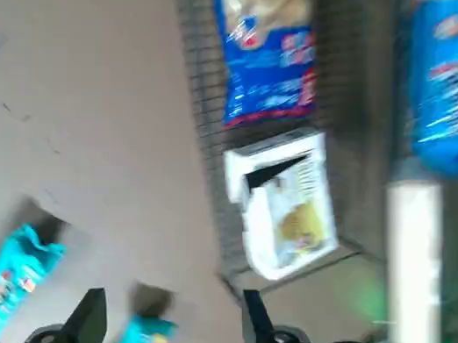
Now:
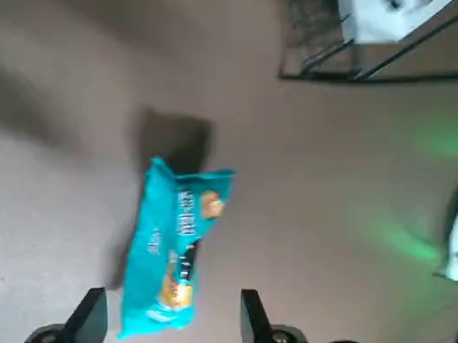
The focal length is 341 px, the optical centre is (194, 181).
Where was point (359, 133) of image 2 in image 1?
[269, 305]
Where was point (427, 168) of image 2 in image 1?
[327, 331]
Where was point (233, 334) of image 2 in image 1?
out of view
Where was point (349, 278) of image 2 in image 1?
out of view
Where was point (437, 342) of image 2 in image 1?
out of view
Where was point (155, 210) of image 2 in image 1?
[131, 336]
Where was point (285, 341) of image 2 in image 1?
on the gripper
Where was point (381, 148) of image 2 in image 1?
[286, 315]
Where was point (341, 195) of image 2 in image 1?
hidden
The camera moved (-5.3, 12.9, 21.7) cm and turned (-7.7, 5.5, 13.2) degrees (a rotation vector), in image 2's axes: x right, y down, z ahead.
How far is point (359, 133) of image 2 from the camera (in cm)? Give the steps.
Same point in image 1: (269, 305)
Lens distortion: small
Without the rotation = (269, 305) rotated by (7.7, -5.5, -13.2) degrees = (253, 238)
Shift in x = 253 - 359 = -106 px
Pixels from centre = 253 - 194 = 59 px
Depth = (focal length * move right - pixels from centre * move ahead) / shift = (341 * (-5.3) - 59 * 21.7) / (-106) = (-1807.3 - 1280.3) / (-106) = -3087.6 / (-106) = 29.1 cm
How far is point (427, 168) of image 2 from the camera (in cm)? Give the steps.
Same point in image 1: (327, 331)
Lens distortion: small
Without the rotation = (327, 331) rotated by (7.7, -5.5, -13.2) degrees = (309, 248)
Shift in x = 309 - 427 = -118 px
Pixels from centre = 309 - 194 = 115 px
Depth = (focal length * move right - pixels from centre * move ahead) / shift = (341 * (-5.3) - 115 * 21.7) / (-118) = (-1807.3 - 2495.5) / (-118) = -4302.8 / (-118) = 36.5 cm
